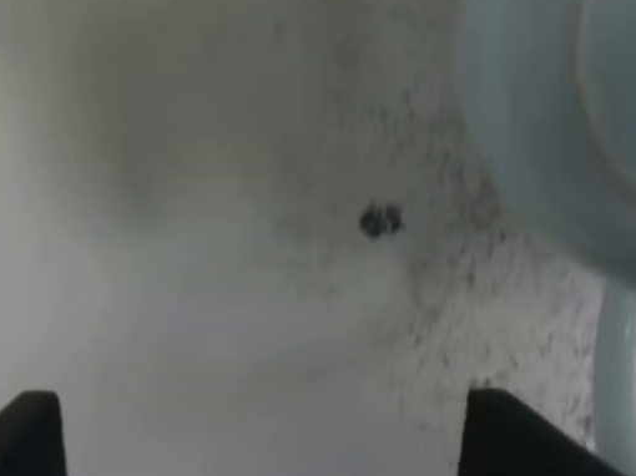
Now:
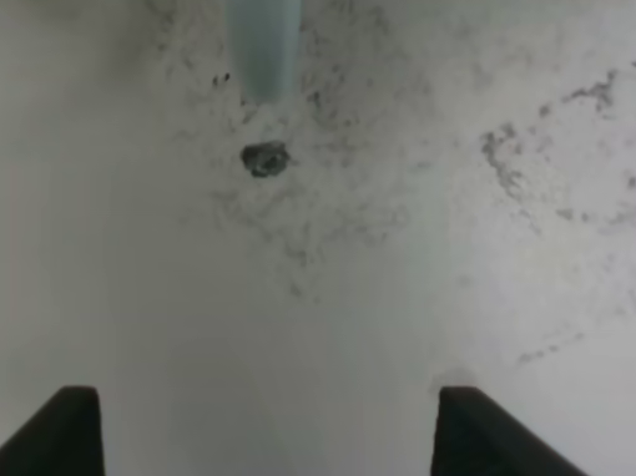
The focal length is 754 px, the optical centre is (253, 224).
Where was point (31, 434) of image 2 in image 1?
on the gripper
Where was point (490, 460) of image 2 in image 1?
on the gripper
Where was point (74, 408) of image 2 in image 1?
on the gripper
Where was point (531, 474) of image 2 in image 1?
on the gripper
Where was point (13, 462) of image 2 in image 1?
on the gripper
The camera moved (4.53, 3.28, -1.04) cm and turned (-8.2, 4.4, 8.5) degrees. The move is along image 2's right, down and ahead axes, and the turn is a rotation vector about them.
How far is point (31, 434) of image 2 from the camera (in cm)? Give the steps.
In image 1: it moves with the camera, so can't triangulate
Depth by eye ~ 10.1 cm
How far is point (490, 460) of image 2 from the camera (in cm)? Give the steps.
In image 1: it moves with the camera, so can't triangulate
Depth by eye ~ 9.9 cm
